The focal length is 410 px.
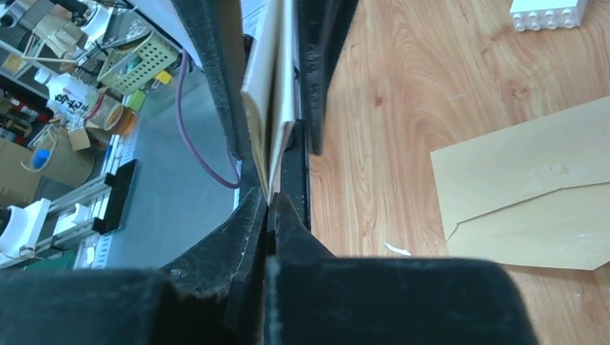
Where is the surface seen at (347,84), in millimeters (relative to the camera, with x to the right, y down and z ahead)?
(63, -132, 607)

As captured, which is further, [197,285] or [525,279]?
[525,279]

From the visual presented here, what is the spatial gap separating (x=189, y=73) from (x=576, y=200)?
799 millimetres

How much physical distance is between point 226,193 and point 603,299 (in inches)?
19.24

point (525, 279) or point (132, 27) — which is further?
point (132, 27)

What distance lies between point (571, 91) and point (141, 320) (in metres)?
0.48

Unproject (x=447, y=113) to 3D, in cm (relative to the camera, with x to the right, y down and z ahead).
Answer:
(16.8, -7.1, 48.7)

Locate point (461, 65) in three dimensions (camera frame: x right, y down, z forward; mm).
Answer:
(192, -132, 503)

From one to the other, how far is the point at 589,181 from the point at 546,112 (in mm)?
84

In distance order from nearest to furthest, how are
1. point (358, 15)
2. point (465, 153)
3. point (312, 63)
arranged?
1. point (312, 63)
2. point (465, 153)
3. point (358, 15)

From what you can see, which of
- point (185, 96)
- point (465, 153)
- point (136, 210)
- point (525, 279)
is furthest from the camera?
point (185, 96)

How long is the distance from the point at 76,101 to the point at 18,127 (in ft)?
13.58

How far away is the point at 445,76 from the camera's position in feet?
1.67

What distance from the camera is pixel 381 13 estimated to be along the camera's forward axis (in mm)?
631

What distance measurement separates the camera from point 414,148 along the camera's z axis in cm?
49.3

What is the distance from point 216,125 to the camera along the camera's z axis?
0.76 meters

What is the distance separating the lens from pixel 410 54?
56.1 centimetres

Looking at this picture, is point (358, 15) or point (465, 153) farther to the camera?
point (358, 15)

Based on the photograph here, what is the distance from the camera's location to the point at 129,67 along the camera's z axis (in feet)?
3.07

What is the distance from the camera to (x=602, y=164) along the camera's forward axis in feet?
1.22

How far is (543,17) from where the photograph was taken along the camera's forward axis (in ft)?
1.46

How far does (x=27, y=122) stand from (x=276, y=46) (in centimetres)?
502.0

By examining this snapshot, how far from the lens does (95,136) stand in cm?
289.4
